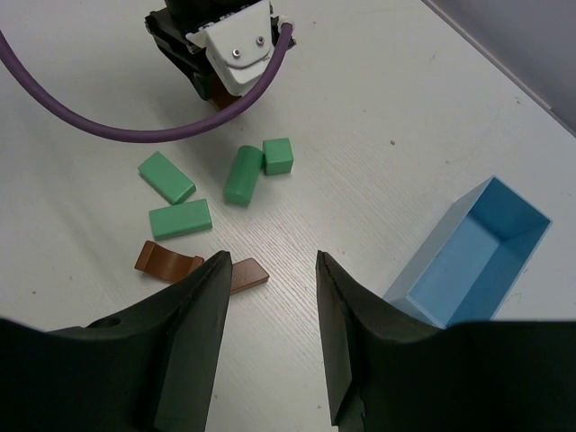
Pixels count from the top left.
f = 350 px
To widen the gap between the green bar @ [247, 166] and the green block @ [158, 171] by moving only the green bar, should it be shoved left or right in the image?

Right.

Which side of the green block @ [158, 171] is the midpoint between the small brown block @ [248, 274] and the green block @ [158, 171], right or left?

Right.

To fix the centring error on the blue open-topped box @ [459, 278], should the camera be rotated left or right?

Right.

